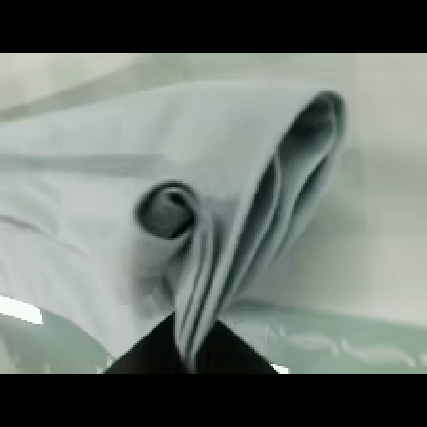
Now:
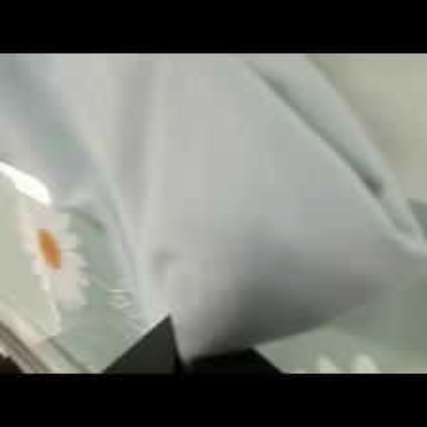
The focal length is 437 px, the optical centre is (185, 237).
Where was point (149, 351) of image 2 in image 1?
on the gripper
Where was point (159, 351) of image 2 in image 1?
on the gripper
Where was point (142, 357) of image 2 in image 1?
on the gripper
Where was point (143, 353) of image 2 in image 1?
on the gripper
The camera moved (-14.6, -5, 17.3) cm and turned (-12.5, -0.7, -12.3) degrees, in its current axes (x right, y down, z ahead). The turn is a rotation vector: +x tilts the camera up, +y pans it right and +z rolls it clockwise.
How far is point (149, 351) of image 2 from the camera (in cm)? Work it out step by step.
In image 1: it moves with the camera, so can't triangulate
Depth ≈ 14.5 cm
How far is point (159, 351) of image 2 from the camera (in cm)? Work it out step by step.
In image 1: it moves with the camera, so can't triangulate
Depth ≈ 14.6 cm
